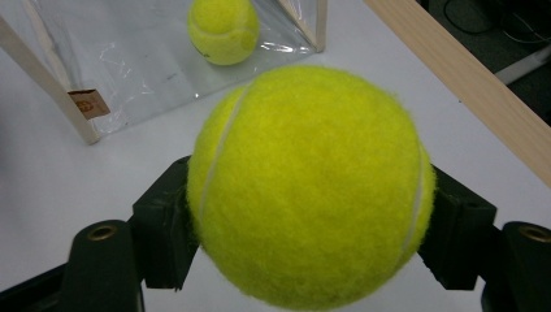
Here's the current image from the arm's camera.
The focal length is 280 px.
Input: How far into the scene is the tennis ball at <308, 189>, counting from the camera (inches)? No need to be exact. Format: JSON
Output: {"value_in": 2}
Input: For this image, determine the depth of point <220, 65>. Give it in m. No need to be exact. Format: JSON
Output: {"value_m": 0.29}
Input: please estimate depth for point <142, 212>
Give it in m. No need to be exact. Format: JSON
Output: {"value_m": 0.07}
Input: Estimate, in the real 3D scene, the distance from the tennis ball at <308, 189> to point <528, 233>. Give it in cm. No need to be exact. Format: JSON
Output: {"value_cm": 5}
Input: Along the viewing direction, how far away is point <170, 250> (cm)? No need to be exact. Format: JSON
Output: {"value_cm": 7}
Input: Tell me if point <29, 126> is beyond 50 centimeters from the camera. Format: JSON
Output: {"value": false}
